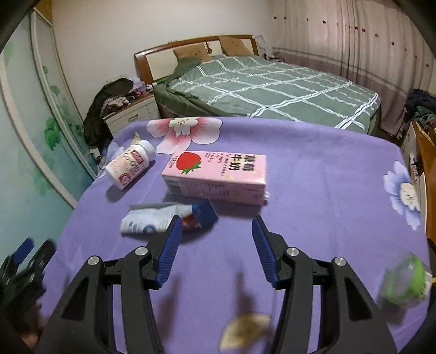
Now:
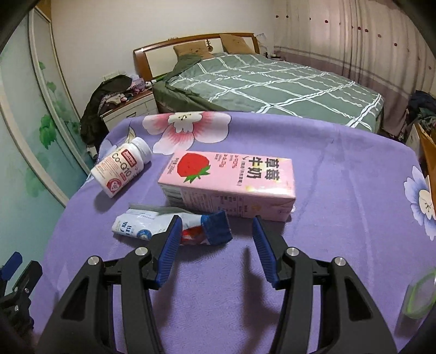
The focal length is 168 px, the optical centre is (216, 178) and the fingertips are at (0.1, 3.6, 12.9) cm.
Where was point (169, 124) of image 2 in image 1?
[170, 128]
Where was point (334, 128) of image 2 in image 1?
[313, 128]
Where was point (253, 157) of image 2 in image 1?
[234, 154]
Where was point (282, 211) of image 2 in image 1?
[256, 196]
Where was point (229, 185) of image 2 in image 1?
[214, 176]
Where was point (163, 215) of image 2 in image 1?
[163, 208]
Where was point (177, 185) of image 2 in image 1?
[176, 176]
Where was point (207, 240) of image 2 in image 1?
[199, 224]
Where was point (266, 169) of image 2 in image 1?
[244, 163]
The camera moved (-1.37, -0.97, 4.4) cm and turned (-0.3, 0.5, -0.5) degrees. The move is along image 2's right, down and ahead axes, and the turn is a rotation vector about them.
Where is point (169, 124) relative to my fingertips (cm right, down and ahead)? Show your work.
In image 1: (170, 128)
Lens distortion: small
Without the rotation = (170, 128) rotated by (0.3, -0.5, 0.5) degrees = (169, 127)
Disparity in y = 127 - 124 = 3 px, too small to triangulate
Depth ≈ 27.3 cm
Right of the camera ≈ -8.2 cm
Down from the camera ≈ -9.4 cm
Offset = (right, down, depth) - fingertips = (-8.2, -9.4, 27.3) - (0.1, 3.6, 12.9) = (-8.3, -13.0, 14.4) cm
Between the fingers? no
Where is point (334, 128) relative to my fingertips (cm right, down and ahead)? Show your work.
In image 1: (313, 128)
Lens distortion: too large to triangulate
Depth ≈ 20.6 cm
Right of the camera ≈ 18.3 cm
Down from the camera ≈ -7.8 cm
Offset = (right, down, depth) - fingertips = (18.3, -7.8, 20.6) - (0.1, 3.6, 12.9) = (18.2, -11.4, 7.7) cm
Between the fingers? no
